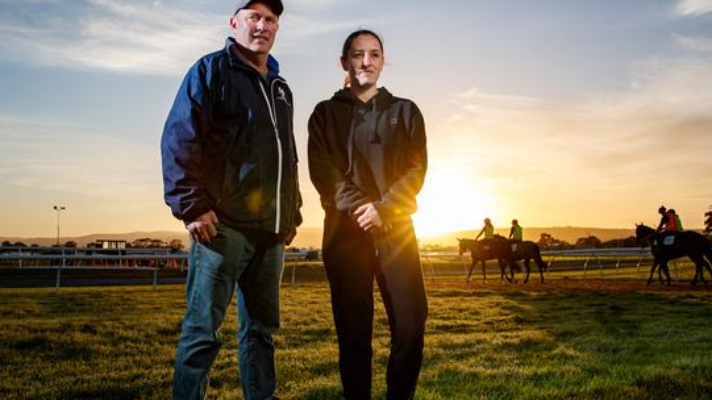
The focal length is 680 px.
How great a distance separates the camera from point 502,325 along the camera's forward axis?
34.3 feet

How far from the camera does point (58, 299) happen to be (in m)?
14.2

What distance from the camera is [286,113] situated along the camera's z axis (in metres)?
3.44

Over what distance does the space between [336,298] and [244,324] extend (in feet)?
1.74

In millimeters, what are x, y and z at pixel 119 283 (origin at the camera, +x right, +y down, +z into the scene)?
(-7890, 2782, 22584)

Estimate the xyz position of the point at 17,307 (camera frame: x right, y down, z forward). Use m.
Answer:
(-6.12, 1.94, 12.22)

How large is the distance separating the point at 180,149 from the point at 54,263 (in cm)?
2847

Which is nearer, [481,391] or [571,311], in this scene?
[481,391]

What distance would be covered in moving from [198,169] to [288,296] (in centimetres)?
1318

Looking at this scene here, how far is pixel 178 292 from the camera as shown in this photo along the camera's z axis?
55.5 ft

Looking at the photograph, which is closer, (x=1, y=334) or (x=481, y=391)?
(x=481, y=391)

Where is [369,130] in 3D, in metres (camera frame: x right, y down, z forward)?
(0.06, -0.32, 3.22)

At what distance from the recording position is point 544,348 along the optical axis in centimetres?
763

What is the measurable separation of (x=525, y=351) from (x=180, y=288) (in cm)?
1289

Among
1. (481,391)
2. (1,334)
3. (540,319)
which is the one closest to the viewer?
(481,391)

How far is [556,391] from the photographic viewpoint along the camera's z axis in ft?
15.5

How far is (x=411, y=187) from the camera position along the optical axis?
126 inches

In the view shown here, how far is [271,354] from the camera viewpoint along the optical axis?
136 inches

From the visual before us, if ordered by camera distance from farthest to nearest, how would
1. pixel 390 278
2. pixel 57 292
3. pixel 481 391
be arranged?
pixel 57 292 > pixel 481 391 > pixel 390 278

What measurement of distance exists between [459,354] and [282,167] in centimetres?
435

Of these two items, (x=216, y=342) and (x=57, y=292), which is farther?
(x=57, y=292)

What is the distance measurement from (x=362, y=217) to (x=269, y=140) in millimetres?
599

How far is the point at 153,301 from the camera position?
13889 mm
